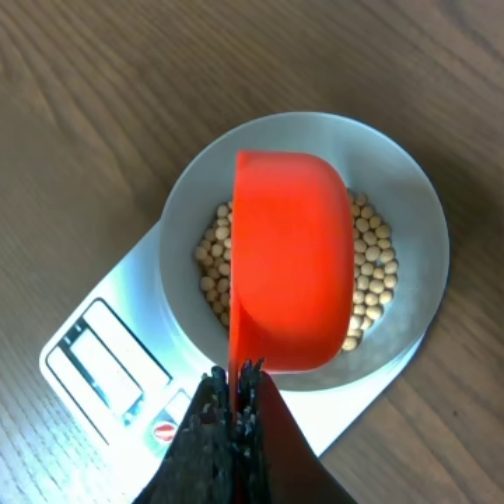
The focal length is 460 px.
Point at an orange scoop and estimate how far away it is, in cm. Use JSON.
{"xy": [293, 254], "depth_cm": 10.0}
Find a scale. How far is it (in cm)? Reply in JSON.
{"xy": [125, 366], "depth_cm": 25.9}
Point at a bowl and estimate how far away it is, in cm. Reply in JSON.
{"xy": [377, 168], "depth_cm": 20.2}
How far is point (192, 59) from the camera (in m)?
0.317
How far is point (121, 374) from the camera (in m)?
0.259
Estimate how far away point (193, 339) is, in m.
0.190
